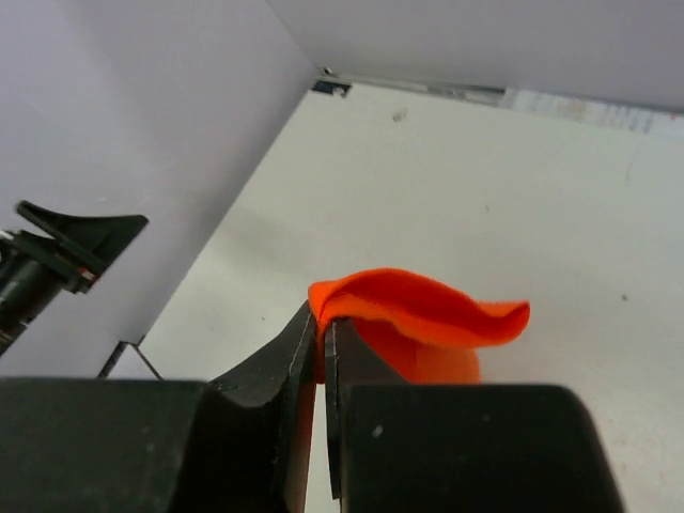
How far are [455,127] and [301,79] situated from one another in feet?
1.391

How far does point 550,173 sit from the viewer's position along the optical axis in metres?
0.579

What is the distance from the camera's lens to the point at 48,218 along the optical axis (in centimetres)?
41.5

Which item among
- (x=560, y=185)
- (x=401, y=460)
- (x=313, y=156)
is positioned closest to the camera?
(x=401, y=460)

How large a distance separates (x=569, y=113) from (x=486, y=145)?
121 mm

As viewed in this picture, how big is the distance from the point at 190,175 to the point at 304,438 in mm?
862

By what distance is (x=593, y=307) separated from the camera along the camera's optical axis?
19.28 inches

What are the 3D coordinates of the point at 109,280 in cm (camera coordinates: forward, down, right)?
(81.8, 3.5, -45.9)

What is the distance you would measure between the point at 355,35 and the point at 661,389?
0.720 m

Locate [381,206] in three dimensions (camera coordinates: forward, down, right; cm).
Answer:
(70.1, -9.4, 6.5)

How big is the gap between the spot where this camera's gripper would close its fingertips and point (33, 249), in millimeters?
397

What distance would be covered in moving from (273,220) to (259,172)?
144 millimetres

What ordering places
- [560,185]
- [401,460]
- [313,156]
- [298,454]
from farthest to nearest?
[313,156] > [560,185] > [298,454] > [401,460]

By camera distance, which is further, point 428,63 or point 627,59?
point 428,63

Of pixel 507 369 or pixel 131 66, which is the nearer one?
pixel 507 369

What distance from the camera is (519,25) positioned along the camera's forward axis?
1.827ft

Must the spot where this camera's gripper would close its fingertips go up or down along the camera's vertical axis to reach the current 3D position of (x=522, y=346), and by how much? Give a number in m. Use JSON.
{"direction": "down", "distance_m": 0.087}

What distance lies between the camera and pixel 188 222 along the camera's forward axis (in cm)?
88.7

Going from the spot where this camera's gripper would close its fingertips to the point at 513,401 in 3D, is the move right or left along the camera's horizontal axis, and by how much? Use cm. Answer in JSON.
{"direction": "right", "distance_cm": 2.0}

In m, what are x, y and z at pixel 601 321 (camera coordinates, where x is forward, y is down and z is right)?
(0.481, 0.068, 0.300)

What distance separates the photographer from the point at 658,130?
0.536 meters

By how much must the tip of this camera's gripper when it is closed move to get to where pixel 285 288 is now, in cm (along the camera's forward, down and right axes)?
(58.5, 2.8, -9.2)

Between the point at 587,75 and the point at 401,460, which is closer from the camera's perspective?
the point at 401,460

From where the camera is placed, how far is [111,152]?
0.731 metres

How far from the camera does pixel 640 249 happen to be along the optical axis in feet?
1.602

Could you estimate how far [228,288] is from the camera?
2.646 feet

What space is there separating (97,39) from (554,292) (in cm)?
77.0
